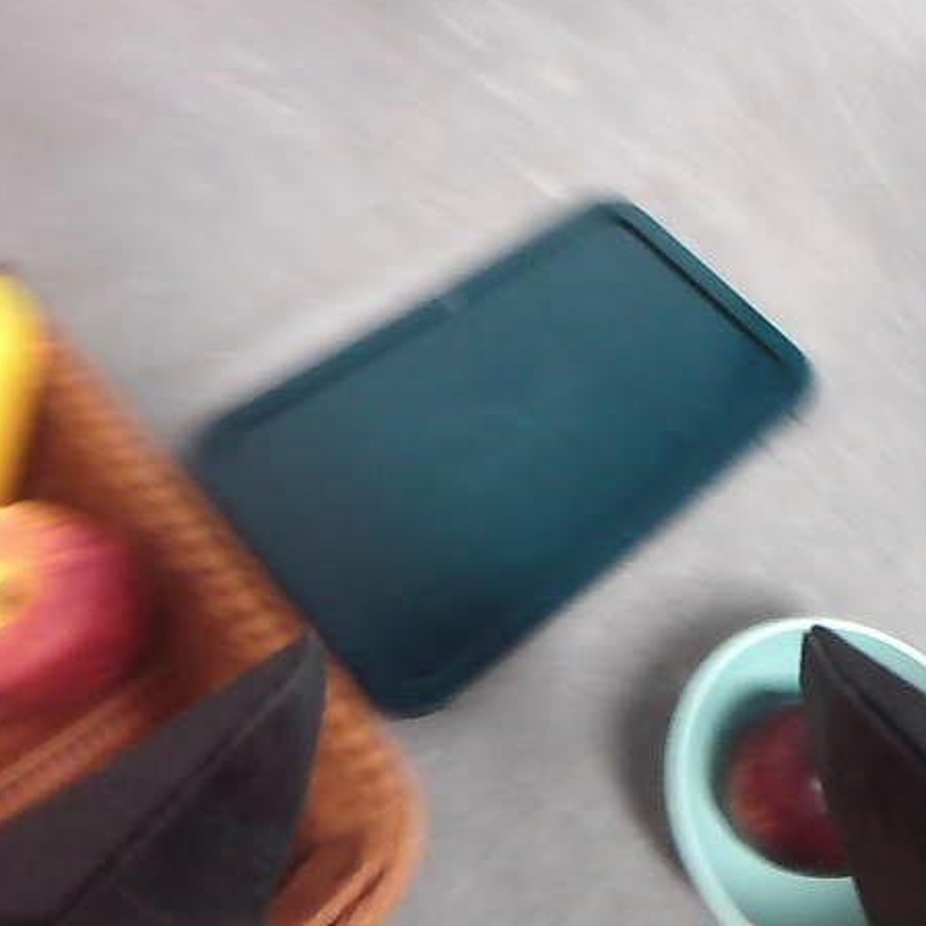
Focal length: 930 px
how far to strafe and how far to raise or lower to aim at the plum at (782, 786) 0.072 metres right; 0.153 metres down
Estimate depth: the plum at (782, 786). approx. 0.318 metres
